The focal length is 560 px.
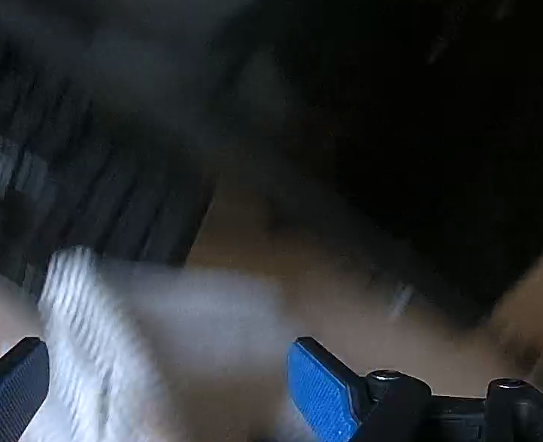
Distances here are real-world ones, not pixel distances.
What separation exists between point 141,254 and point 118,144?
71mm

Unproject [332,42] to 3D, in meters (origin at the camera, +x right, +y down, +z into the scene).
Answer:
(0.032, -0.088, 0.270)

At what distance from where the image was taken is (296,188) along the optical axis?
30.5cm

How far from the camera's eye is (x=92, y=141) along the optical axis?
30.8 cm

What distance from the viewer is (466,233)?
0.31 m

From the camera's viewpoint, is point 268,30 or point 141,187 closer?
point 268,30

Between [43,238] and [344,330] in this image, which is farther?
[344,330]

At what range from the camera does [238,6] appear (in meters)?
0.26

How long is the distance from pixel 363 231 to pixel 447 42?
11.3 cm

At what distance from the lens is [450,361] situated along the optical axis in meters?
0.49

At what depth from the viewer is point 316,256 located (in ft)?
1.55

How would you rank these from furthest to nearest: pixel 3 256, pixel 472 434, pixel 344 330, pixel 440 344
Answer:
pixel 440 344, pixel 344 330, pixel 3 256, pixel 472 434

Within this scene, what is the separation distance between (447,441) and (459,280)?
0.805 ft

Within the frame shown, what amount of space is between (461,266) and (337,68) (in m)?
0.14

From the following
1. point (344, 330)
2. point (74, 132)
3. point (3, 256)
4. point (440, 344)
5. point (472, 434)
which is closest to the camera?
point (472, 434)

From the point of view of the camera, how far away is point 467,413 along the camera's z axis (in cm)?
9.1

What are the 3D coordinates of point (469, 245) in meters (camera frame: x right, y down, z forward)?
(0.116, 0.014, 0.312)

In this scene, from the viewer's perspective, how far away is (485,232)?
308 millimetres

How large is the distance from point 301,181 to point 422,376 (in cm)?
24.1

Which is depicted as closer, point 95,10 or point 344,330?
point 95,10

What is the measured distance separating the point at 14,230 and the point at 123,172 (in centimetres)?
7.5

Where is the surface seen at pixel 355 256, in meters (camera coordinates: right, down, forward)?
(0.048, 0.020, 0.319)

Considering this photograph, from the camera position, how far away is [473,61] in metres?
0.27
